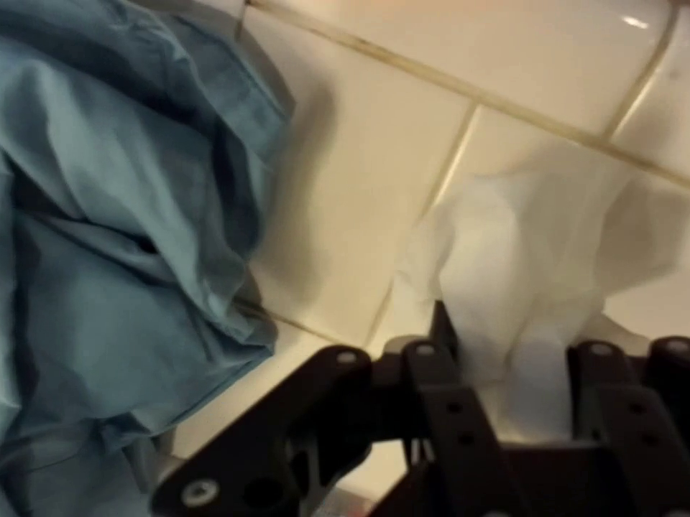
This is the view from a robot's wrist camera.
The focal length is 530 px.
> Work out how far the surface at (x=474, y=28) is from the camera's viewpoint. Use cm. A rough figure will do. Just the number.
16
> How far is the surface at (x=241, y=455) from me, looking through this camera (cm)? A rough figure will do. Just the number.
9
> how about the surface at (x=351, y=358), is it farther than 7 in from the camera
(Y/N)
N
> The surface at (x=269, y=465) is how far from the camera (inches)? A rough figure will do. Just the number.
4
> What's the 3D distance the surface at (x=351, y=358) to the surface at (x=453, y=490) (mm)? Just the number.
50
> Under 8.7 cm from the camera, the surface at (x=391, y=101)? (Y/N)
N
